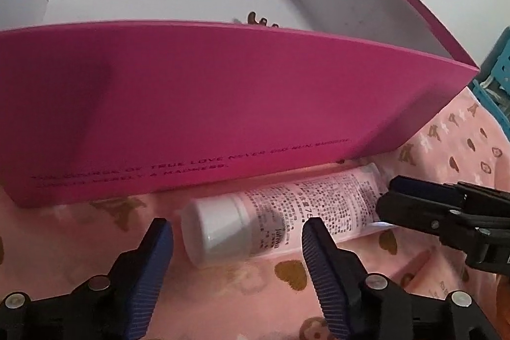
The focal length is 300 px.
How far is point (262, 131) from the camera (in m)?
0.136
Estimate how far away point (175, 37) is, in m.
0.077
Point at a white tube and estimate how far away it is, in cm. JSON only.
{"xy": [230, 227], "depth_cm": 12.4}
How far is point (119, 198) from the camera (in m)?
0.148
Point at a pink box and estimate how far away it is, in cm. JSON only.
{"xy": [96, 59], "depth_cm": 7.3}
